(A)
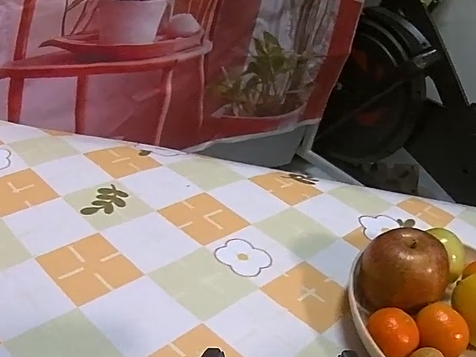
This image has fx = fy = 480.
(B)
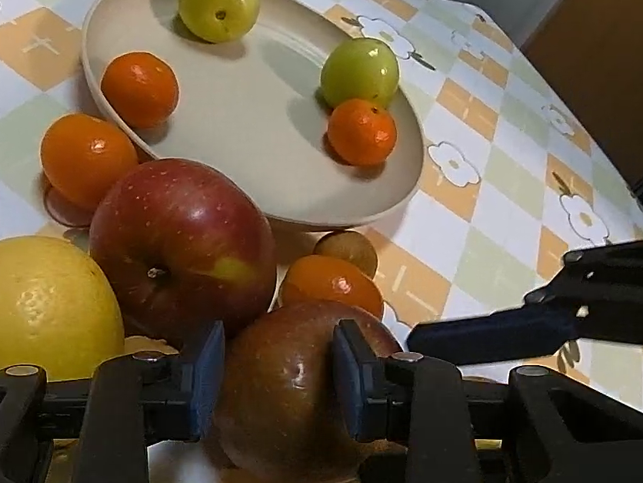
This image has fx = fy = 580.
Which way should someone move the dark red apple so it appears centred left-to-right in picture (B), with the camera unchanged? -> right
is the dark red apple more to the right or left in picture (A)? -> right
